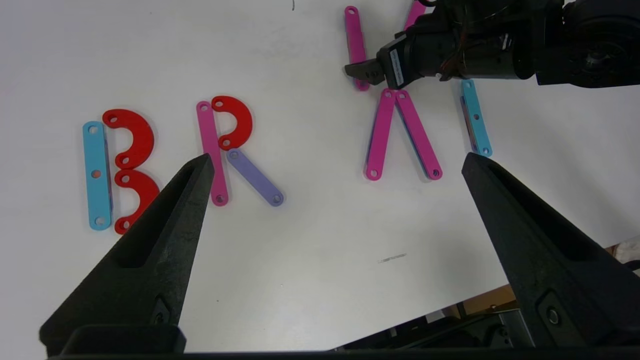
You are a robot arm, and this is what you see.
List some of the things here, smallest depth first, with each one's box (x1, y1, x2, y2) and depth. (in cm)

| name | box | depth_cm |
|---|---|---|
| blue plastic strip | [82, 122, 112, 230] | 34.6 |
| red curved plastic piece | [114, 170, 159, 234] | 35.3 |
| red curved plastic piece | [102, 109, 154, 170] | 36.3 |
| pink plastic strip | [196, 101, 228, 206] | 37.1 |
| blue plastic strip | [227, 149, 284, 206] | 37.9 |
| red curved plastic piece | [212, 96, 252, 151] | 38.9 |
| pink plastic strip | [365, 88, 396, 181] | 41.8 |
| pink plastic strip | [396, 90, 442, 180] | 42.8 |
| blue plastic strip | [461, 80, 492, 158] | 44.6 |
| pink plastic strip | [344, 6, 369, 91] | 44.6 |

